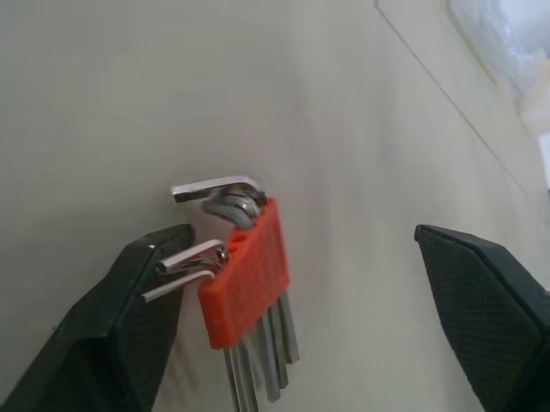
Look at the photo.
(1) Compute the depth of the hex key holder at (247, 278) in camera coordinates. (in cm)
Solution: The depth is 8.4 cm.
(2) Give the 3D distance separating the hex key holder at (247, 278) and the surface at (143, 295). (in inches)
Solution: I'd say 1.0 in.
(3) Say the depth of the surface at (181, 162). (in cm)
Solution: The surface at (181, 162) sits about 10.7 cm away.
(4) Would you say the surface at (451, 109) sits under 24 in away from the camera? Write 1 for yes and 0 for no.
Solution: 1
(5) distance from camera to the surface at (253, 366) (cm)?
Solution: Maybe 10.5 cm.
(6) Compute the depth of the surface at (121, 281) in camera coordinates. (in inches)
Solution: Roughly 2.6 in.
